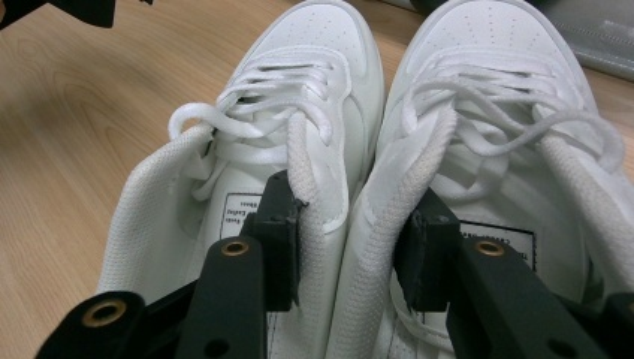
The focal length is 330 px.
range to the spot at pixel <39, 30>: 36 cm
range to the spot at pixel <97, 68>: 31 cm
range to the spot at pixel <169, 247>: 12 cm
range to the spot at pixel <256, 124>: 14 cm
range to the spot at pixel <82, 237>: 21 cm
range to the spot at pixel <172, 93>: 27 cm
